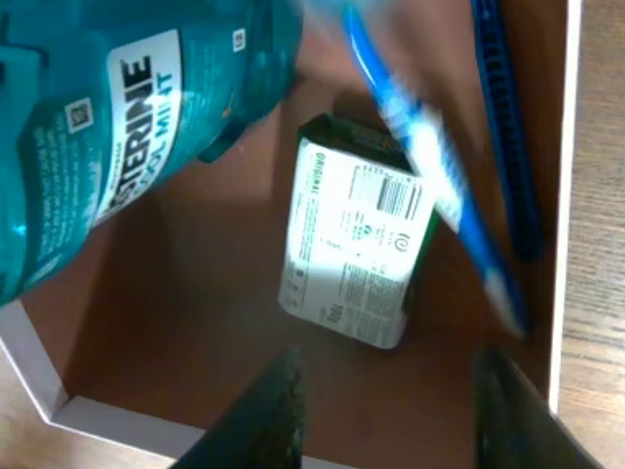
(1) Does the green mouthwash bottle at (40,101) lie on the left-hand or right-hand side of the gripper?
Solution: Going by the photo, left.
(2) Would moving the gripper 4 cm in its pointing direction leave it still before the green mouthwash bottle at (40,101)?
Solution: nope
